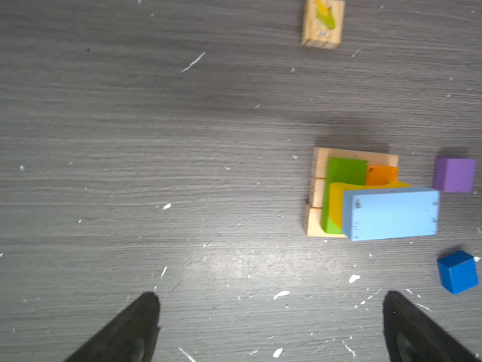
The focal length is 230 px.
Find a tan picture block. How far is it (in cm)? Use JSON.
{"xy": [323, 10], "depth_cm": 18.5}
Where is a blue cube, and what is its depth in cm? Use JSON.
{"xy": [457, 265], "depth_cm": 23.1}
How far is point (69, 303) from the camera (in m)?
0.206
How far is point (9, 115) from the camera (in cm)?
18.1
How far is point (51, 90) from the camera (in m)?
0.182
